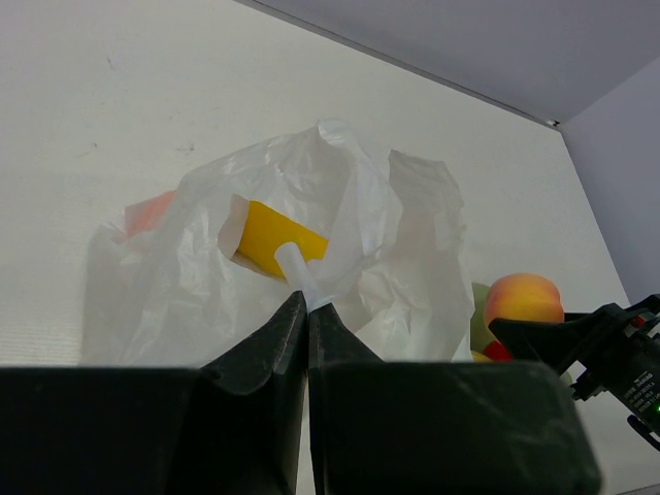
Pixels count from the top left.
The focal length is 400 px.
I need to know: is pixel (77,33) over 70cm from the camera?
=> no
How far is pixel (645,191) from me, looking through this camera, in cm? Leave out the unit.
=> 79.5
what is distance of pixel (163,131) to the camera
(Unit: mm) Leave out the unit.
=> 443
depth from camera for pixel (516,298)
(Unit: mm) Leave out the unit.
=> 409
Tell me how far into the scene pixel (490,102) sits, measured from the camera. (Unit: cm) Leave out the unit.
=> 86.6
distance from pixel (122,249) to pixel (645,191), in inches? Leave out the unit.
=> 36.9
